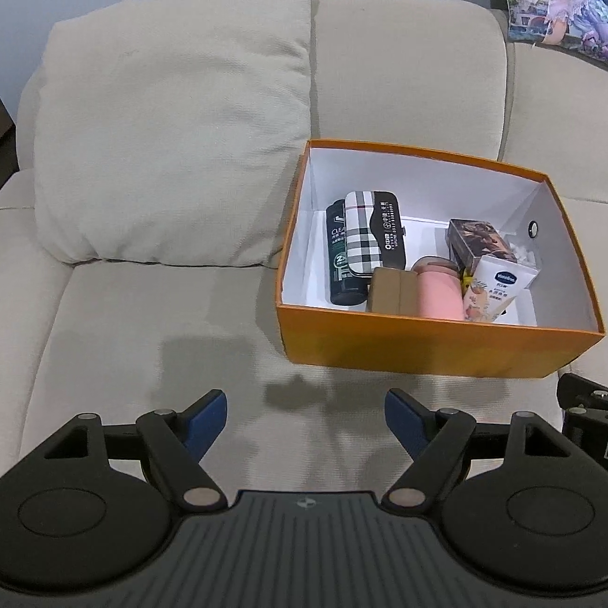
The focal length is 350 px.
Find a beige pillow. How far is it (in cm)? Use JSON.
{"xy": [173, 140], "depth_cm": 34.9}
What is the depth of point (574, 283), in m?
0.261
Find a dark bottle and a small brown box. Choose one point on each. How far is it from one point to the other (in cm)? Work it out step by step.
Dark bottle: pixel (339, 261), depth: about 34.9 cm
Small brown box: pixel (391, 292), depth: about 30.6 cm
Difference in the image plane: about 5.4 cm
Depth difference = 34.9 - 30.6 = 4.3 cm
Total distance = sqrt(difference in the image plane^2 + depth difference^2) = sqrt(5.4^2 + 4.3^2) = 6.9 cm
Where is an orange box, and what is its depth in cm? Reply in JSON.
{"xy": [421, 349], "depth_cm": 28.2}
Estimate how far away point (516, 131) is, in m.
0.427
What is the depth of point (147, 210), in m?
0.377
